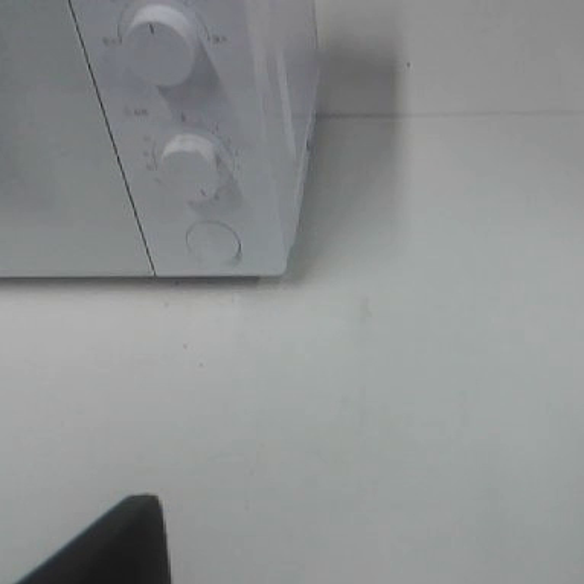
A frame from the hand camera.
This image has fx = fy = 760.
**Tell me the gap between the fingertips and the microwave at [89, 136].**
Approximately 402 mm

